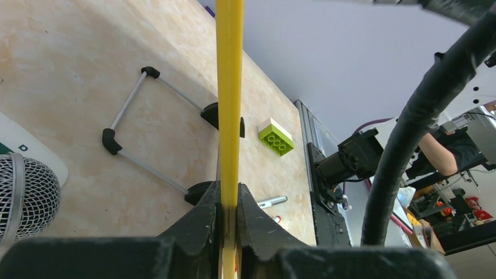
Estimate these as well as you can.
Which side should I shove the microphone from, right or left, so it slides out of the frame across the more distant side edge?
left

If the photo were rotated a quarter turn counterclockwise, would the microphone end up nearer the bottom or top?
bottom

